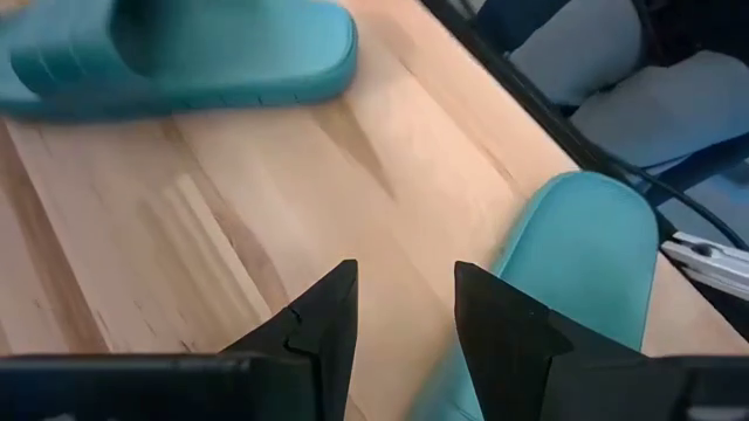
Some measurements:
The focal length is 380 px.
Taking image rows numbered from the bottom, is the row of the wide strap seen at <68, 63> minus the row of the sage green slide seen at <576, 261> positive or negative? -> Positive.
To shove the wide strap seen at <68, 63> toward the middle of the image, which side of it do you press on, left or right? -> Left.
Would shifting the gripper to the left, as the camera sees it, shrink its sideways misalignment with the sage green slide seen at <576, 261>? -> No.
In a Ken Burns effect going from the sage green slide seen at <576, 261> to the wide strap seen at <68, 63>, does the view drift right or left? -> Left.
